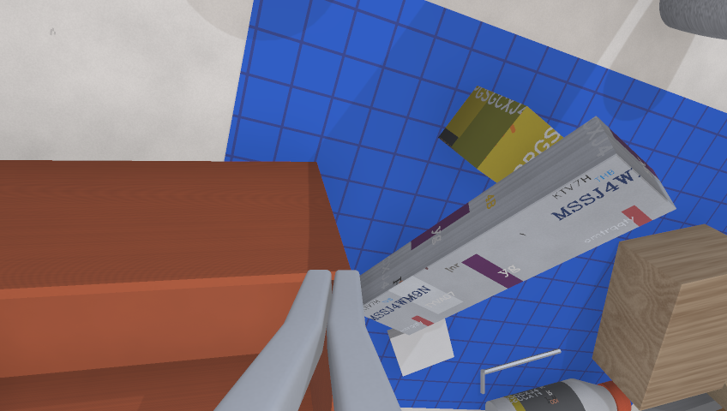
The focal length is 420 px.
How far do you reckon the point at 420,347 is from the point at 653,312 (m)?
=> 0.179
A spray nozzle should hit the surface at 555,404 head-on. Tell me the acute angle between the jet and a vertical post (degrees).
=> 77
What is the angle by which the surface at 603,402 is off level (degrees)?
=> 62
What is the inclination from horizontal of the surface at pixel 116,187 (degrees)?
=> 90
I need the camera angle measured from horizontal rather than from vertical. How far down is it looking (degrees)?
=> 61
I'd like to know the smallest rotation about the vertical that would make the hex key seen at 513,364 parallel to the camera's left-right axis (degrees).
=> 8
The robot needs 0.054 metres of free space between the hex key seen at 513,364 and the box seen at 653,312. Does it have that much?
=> no
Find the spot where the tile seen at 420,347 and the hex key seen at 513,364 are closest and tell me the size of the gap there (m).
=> 0.045
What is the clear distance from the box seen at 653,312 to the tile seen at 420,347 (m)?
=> 0.145
